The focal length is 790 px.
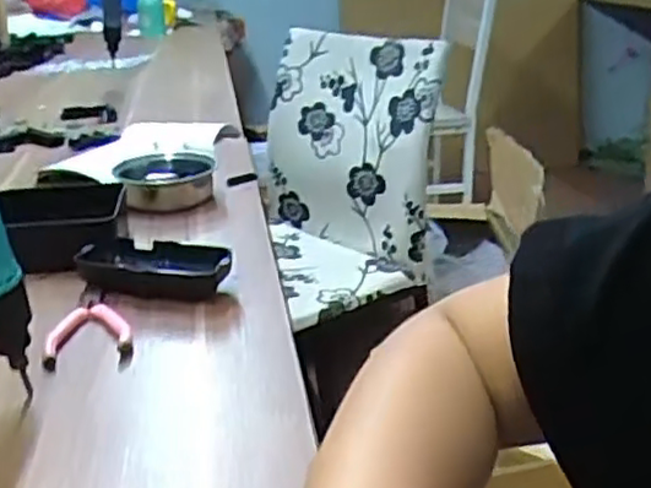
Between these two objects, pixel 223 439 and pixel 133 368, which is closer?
pixel 223 439

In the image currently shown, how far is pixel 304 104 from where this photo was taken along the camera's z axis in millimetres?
1494

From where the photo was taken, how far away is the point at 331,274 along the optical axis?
1.365 metres

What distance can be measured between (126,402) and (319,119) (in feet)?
3.629

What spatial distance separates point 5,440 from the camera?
416 millimetres

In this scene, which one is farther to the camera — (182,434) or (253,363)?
(253,363)

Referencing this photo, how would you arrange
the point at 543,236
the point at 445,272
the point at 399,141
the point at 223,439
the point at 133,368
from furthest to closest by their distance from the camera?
1. the point at 445,272
2. the point at 399,141
3. the point at 133,368
4. the point at 223,439
5. the point at 543,236

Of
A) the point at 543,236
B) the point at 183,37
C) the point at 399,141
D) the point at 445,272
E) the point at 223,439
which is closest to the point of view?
the point at 543,236

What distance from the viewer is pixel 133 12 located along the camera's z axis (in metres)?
2.296

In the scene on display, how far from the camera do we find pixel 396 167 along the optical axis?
1.351m

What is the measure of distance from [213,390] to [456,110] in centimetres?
206.2

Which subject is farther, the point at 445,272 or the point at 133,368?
the point at 445,272

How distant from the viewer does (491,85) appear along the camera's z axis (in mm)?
2533

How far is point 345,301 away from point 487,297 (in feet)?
2.983

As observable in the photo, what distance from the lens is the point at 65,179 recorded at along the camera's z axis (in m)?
0.777

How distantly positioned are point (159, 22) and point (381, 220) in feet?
4.413

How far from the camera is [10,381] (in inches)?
17.75

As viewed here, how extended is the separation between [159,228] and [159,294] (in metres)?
0.142

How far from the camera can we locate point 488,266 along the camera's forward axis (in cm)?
165.2

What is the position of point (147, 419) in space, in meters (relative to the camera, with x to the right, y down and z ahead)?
(-0.097, 0.096, 0.430)

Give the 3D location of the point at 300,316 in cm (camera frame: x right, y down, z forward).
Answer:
(-3.8, 11.4, 123.5)

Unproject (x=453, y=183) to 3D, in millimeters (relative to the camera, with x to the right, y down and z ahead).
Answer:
(406, -193, 2525)

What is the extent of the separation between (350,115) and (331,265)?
28.4 centimetres
